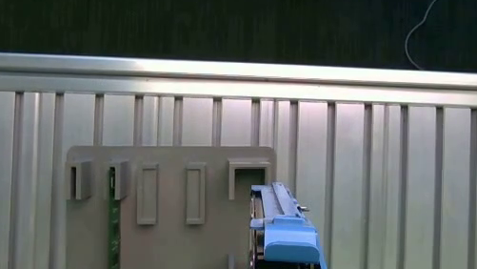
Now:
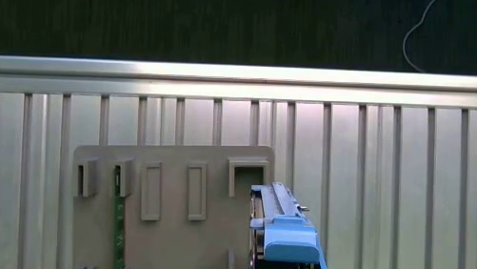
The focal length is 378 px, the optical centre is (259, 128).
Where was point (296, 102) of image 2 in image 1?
[299, 101]
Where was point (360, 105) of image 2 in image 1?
[365, 104]
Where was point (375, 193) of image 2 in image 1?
[381, 195]
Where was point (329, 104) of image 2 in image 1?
[333, 103]
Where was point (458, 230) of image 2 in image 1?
[467, 234]
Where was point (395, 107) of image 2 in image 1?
[402, 106]
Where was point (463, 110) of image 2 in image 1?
[472, 109]
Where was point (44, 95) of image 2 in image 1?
[36, 94]
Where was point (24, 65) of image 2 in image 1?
[15, 62]
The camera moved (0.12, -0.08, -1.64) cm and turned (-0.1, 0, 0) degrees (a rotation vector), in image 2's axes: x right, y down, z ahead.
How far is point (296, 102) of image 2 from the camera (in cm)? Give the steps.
In image 1: (299, 101)
Lens distortion: small
With the camera's turn undone = (299, 101) rotated by (0.1, 0, 0) degrees = (299, 100)
Shift in x = 299 - 296 = 3 px, too small to triangulate
Estimated depth ≈ 41.1 cm
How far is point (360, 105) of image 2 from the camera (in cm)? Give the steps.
In image 1: (365, 104)
Lens distortion: small
With the camera's turn undone = (365, 104) rotated by (0.1, 0, 0) degrees = (365, 103)
Shift in x = 365 - 360 = 5 px, too small to triangulate
Estimated depth ≈ 41.8 cm
